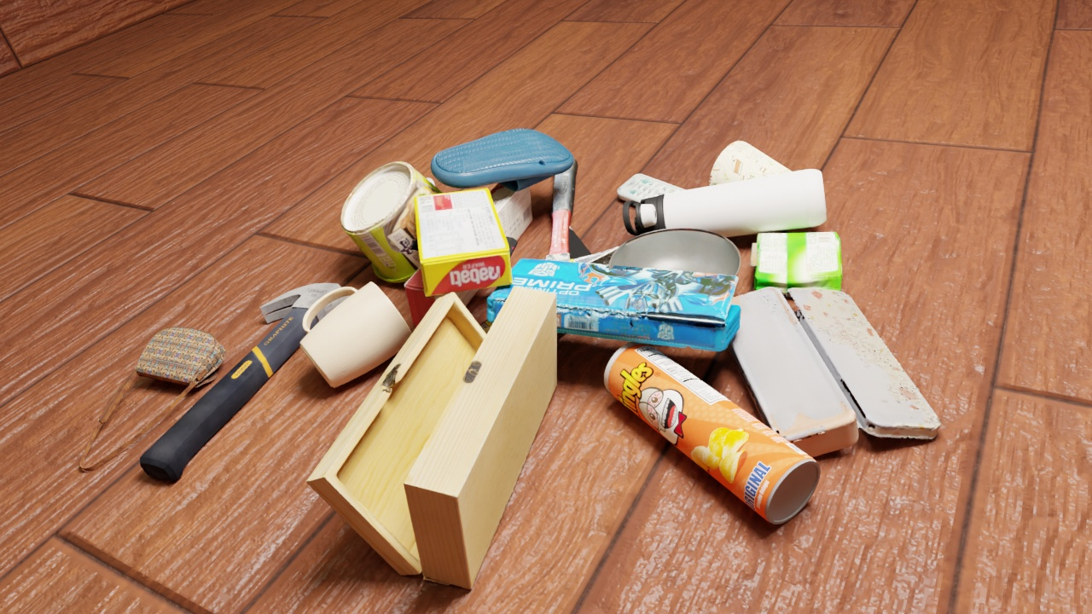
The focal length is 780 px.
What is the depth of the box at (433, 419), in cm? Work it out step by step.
Edge pixels: (520, 287), (398, 573)
Physical size across the line of sight ≈ 27.9 cm
Size in the image = √((520 - 398)² + (573 - 287)²) = 311 px
Distance from the camera = focal length × physical size / size in the image = 780 × 27.9 / 311 = 70.0 cm
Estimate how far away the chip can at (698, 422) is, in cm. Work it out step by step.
Edge pixels: (611, 356), (807, 503)
Physical size across the line of sight ≈ 22.0 cm
Size in the image = √((807 - 611)² + (503 - 356)²) = 245 px
Distance from the camera = focal length × physical size / size in the image = 780 × 22.0 / 245 = 70.0 cm
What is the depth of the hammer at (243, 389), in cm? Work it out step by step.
Edge pixels: (318, 283), (158, 480)
Physical size across the line of sight ≈ 28.7 cm
Size in the image = √((318 - 158)² + (480 - 283)²) = 254 px
Distance from the camera = focal length × physical size / size in the image = 780 × 28.7 / 254 = 88.1 cm
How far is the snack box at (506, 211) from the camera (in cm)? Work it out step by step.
Edge pixels: (530, 194), (411, 320)
Physical size across the line of sight ≈ 22.0 cm
Size in the image = √((530 - 411)² + (320 - 194)²) = 173 px
Distance from the camera = focal length × physical size / size in the image = 780 × 22.0 / 173 = 99.2 cm
